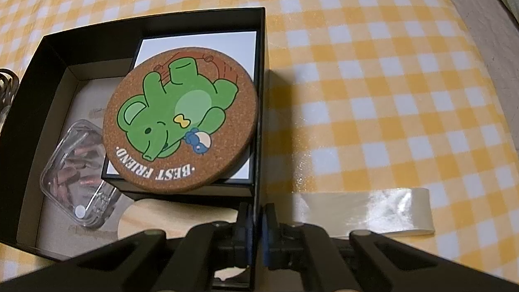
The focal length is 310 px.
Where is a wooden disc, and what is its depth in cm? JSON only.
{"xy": [173, 217], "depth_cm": 18.0}
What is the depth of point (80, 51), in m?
0.228
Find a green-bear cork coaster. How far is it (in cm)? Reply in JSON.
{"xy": [180, 120], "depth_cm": 17.1}
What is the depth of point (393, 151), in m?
0.217
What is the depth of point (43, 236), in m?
0.202
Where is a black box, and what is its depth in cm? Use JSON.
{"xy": [67, 58], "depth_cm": 23.4}
